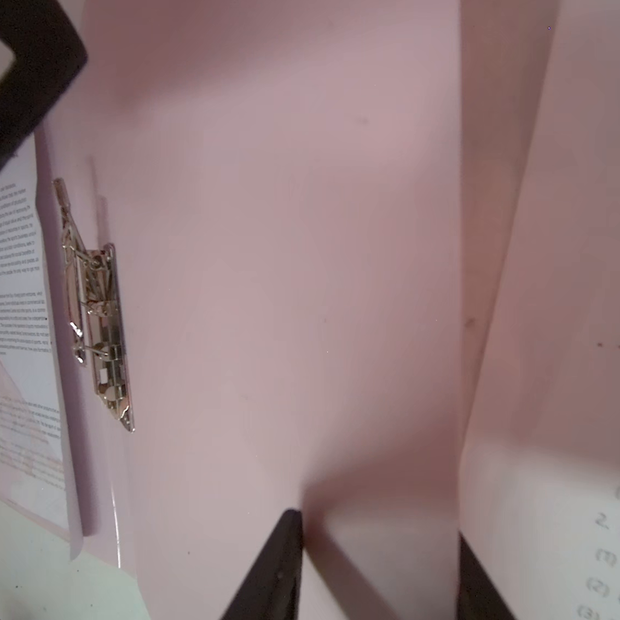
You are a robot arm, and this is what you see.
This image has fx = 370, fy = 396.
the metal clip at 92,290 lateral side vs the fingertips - Left.
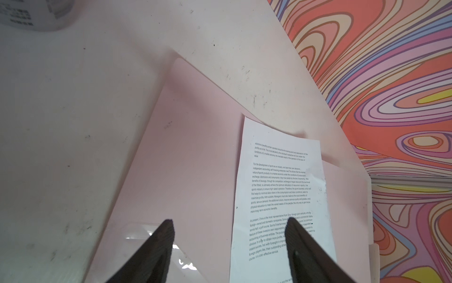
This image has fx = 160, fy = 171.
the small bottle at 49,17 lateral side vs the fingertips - Left.
